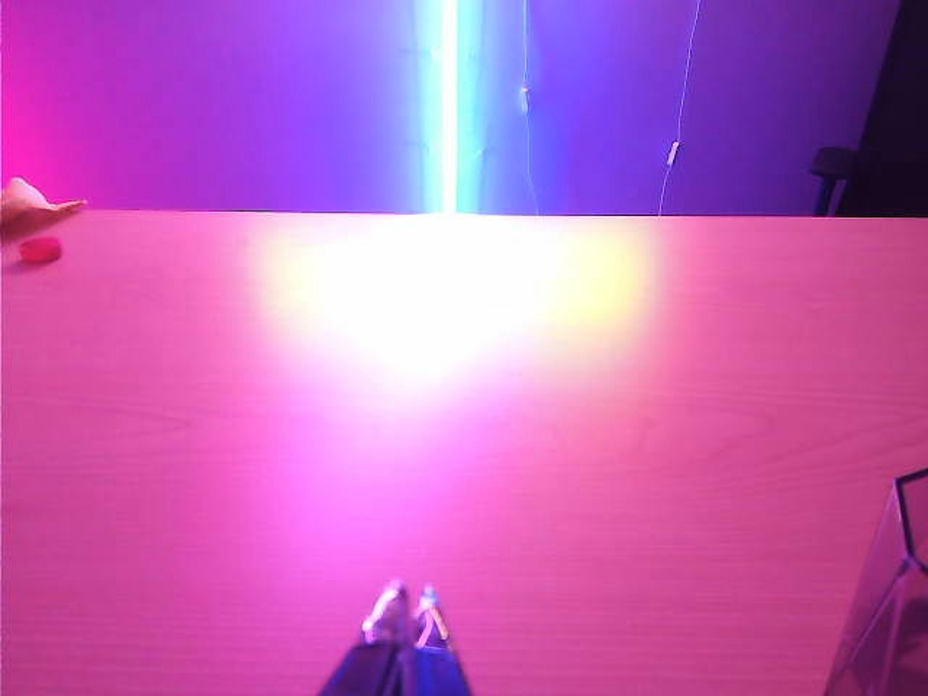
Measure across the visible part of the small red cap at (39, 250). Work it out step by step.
Actual size ≈ 3.6 cm
Opposite edges: (20, 254), (61, 247)
Apparent size = √((61 − 20)² + (254 − 247)²) = 42 px
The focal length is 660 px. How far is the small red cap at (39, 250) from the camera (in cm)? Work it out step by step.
Depth = focal length × actual size / apparent size = 660 × 3.6 / 42 = 56.6 cm
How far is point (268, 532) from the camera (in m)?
0.310
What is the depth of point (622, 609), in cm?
27.5
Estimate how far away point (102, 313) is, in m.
0.504
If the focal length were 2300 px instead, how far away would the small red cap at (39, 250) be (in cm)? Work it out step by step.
Depth = focal length × actual size / apparent size = 2300 × 3.6 / 42 = 197.1 cm
